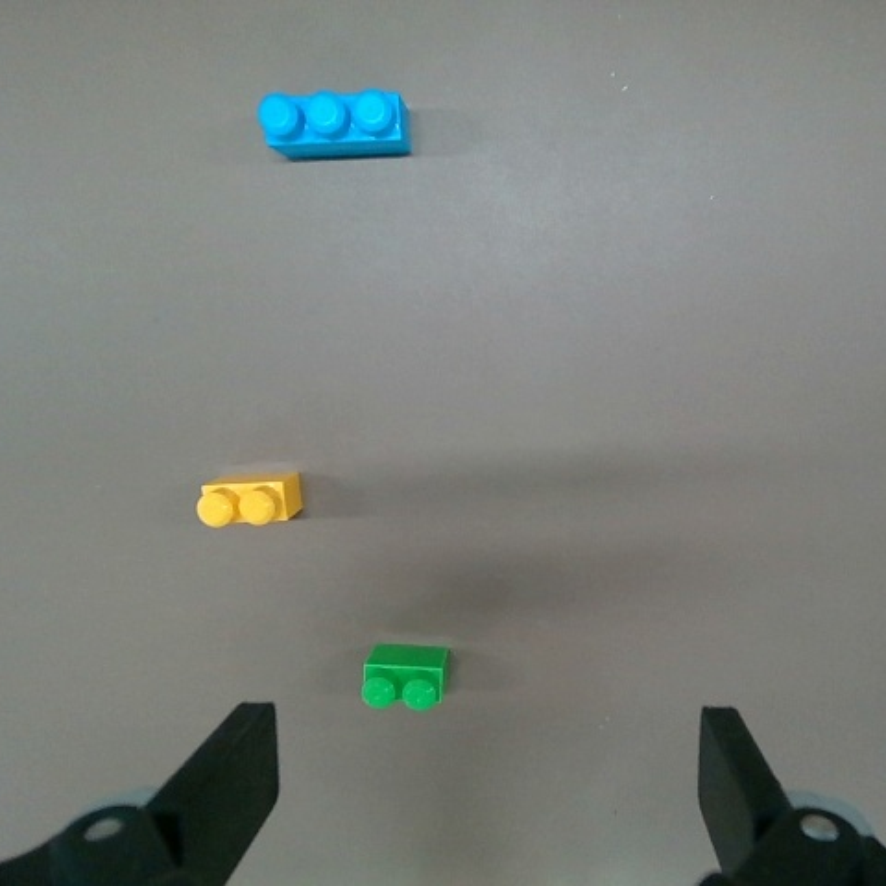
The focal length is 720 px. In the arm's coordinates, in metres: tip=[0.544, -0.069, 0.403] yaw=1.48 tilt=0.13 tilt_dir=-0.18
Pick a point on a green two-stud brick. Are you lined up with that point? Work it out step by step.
Green two-stud brick: pixel (397, 672)
Where the gripper would land: (529, 419)
Gap right in the image: about -0.108 m
Gap up in the image: about -0.191 m
Image right, in the arm's axes = (cos(yaw), sin(yaw)) = (cos(1.48), sin(1.48)) = (0.091, 0.996)
Image up, in the arm's axes = (-sin(yaw), cos(yaw)) = (-0.996, 0.091)
Move = gap right * image right + gap up * image up = -0.108 * (0.091, 0.996) + (-0.191) * (-0.996, 0.091) = (0.180, -0.125) m
Target = tip + move = (0.544, -0.069) + (0.180, -0.125) = (0.724, -0.194) m
Distance to move = sqrt(0.180^2 + (-0.125)^2) = 0.219 m
Lined up (within 0.02 m)? 0.219 >= 0.02, so no
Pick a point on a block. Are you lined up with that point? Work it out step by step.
Block: pixel (323, 124)
Where the gripper would land: (529, 419)
Gap right in the image: about -0.133 m
Gap up in the image: about 0.213 m
Image right, in the arm's axes = (cos(yaw), sin(yaw)) = (cos(1.48), sin(1.48)) = (0.091, 0.996)
Image up, in the arm's axes = (-sin(yaw), cos(yaw)) = (-0.996, 0.091)
Move = gap right * image right + gap up * image up = -0.133 * (0.091, 0.996) + 0.213 * (-0.996, 0.091) = (-0.224, -0.113) m
Target = tip + move = (0.544, -0.069) + (-0.224, -0.113) = (0.320, -0.182) m
Distance to move = sqrt((-0.224)^2 + (-0.113)^2) = 0.251 m
Lined up (within 0.02 m)? 0.251 >= 0.02, so no
